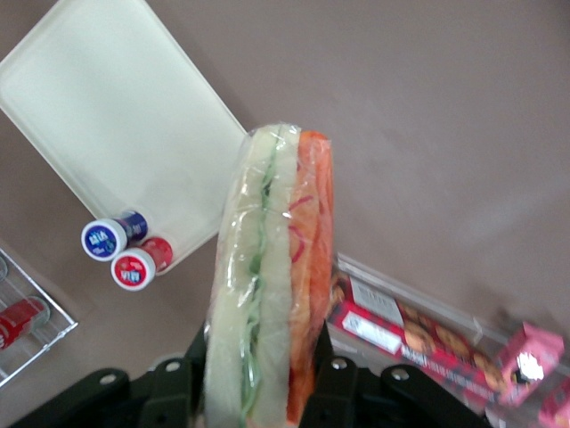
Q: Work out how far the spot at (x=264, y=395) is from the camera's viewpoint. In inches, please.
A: Its depth is about 4.4 in.
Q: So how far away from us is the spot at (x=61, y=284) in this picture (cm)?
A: About 56.6 cm from the camera.
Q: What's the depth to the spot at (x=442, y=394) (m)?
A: About 0.091 m.
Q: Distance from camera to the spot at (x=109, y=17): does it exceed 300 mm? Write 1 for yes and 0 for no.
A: 1
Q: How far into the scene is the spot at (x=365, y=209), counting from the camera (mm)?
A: Maybe 503 mm.
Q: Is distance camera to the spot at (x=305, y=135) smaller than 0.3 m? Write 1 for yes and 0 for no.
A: 1
